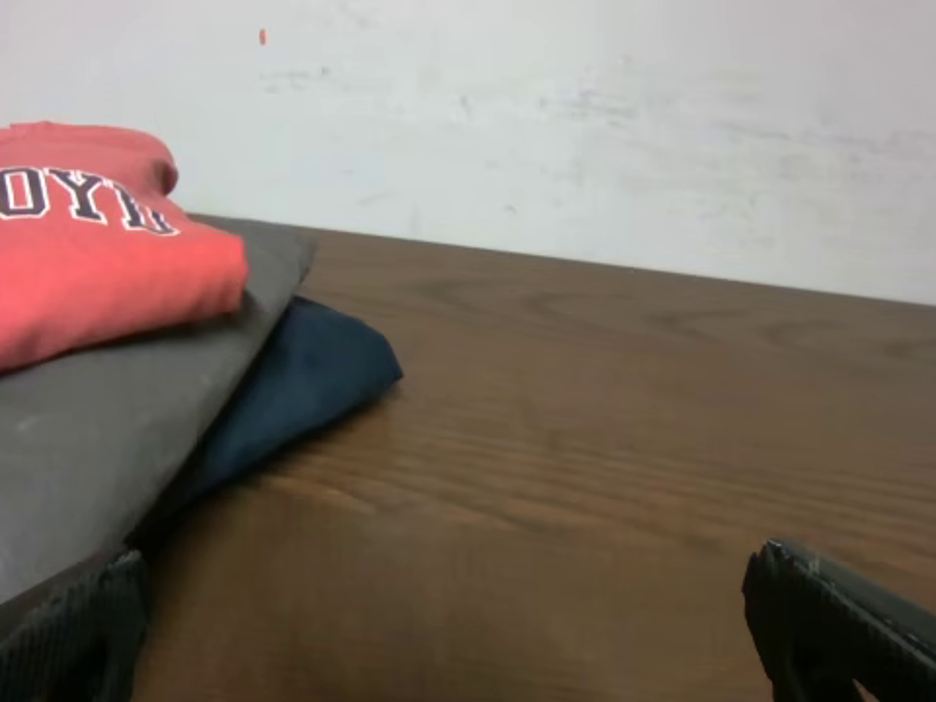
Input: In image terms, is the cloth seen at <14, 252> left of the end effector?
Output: yes
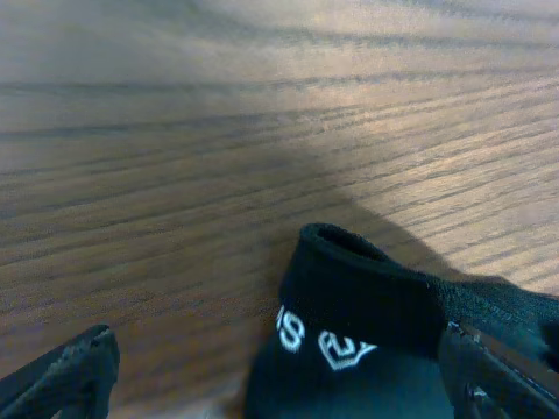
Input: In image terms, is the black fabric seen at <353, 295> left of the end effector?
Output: no
